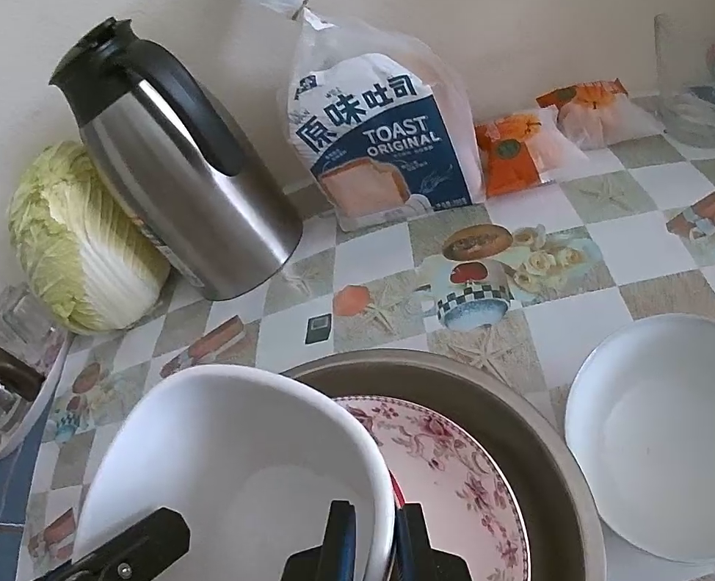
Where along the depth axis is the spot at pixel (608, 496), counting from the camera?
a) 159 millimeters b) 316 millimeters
a) 159 millimeters
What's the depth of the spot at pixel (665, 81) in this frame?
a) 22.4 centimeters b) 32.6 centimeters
b) 32.6 centimeters
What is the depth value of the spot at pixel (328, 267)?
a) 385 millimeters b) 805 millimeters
a) 385 millimeters
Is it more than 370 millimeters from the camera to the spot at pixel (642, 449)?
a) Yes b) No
b) No
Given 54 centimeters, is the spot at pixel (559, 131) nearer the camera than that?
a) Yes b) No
a) Yes
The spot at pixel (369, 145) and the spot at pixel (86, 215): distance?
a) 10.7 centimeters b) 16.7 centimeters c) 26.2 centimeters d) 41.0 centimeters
c) 26.2 centimeters
